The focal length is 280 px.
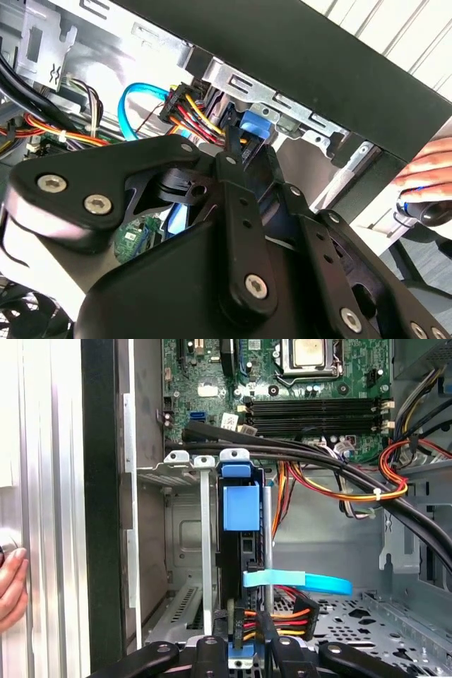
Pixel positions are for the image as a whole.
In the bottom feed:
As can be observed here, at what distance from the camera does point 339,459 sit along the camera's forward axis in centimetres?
24.2

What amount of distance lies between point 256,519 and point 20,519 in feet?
1.020

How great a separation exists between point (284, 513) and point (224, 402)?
13.8 centimetres

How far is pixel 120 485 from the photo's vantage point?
151 millimetres

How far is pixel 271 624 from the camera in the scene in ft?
0.429

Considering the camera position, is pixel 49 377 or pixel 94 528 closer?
pixel 94 528

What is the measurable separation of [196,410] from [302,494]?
0.151 m

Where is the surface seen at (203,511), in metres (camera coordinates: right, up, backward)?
(-0.014, 0.000, -0.168)

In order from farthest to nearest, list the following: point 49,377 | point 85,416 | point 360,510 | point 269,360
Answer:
1. point 49,377
2. point 269,360
3. point 360,510
4. point 85,416

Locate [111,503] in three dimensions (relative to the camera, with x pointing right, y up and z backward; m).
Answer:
(-0.062, 0.004, -0.149)

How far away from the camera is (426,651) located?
197mm

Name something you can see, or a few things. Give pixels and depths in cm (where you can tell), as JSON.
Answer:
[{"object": "blue cable", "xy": [311, 582]}, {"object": "disk", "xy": [241, 512], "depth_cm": 16.3}, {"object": "power plug", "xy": [303, 616], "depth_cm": 16.9}]

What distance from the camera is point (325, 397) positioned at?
298 millimetres

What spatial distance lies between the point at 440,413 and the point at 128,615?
1.194 ft

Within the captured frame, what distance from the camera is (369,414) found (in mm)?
292

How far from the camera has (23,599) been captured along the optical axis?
0.320 m

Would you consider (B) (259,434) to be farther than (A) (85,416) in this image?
Yes

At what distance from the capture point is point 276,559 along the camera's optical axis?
12.57 inches
